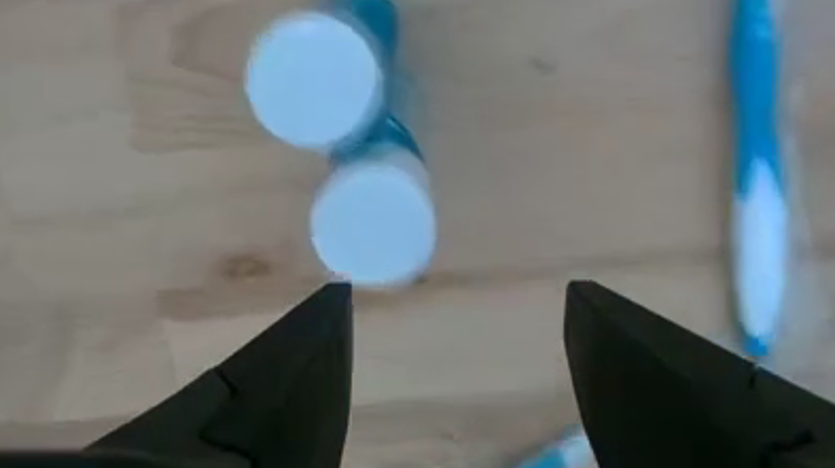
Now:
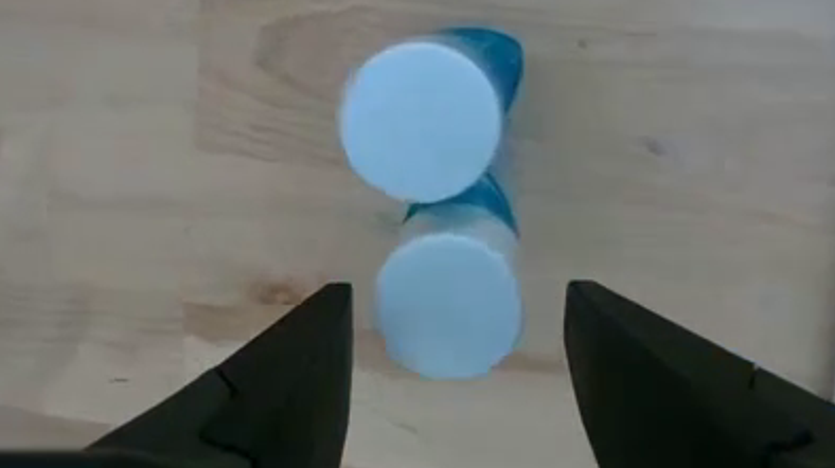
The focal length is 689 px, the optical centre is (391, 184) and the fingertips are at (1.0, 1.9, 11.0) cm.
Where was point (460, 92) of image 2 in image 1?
[340, 47]
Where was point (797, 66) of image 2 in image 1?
out of view
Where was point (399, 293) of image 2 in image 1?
[328, 232]
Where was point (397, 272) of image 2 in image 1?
[324, 214]
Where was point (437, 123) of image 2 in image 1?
[328, 77]
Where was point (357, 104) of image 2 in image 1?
[260, 74]
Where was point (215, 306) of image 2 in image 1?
[185, 289]
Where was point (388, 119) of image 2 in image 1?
[288, 87]
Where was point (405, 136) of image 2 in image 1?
[305, 92]
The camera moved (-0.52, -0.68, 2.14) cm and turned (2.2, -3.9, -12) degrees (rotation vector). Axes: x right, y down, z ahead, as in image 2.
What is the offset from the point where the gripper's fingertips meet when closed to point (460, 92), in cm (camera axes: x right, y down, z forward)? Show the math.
Match in image 1: (340, 47)
Lens distortion: small
Without the rotation = (340, 47) rotated by (-2.2, 3.9, 12) degrees = (413, 72)
Disparity in x = 413 - 460 = -47 px
Pixels from centre = 413 - 391 = 22 px
Depth = (focal length * move right - pixels from centre * move ahead) / disparity = (689 * (-0.52) - 22 * 2.14) / (-47) = (-358.28 - 47.08) / (-47) = -405.36 / (-47) = 8.6 cm
Right of the camera = (x - centre x) * depth / focal length = (460 - 391) * 8.6 / 689 = 0.9 cm
Down from the camera = (y - centre y) * depth / focal length = (92 - 184) * 8.6 / 689 = -1.1 cm
From the fingertips = (right, down, depth) - fingertips = (0.9, -1.1, 8.6) - (1.0, 1.9, 11.0) = (-0.1, -3.0, -2.4) cm
If I closed now, would that point be between the fingertips? no
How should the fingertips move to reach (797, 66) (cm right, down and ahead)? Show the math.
Match in image 1: out of view, so can't triangulate
Estimated depth: about 16.7 cm
Right of the camera: about 10.0 cm
Down from the camera: about -2.9 cm
From the fingertips = (right, down, depth) - fingertips = (10.0, -2.9, 16.7) - (1.0, 1.9, 11.0) = (9.0, -4.8, 5.7) cm
If I closed now, would that point be between the fingertips? no
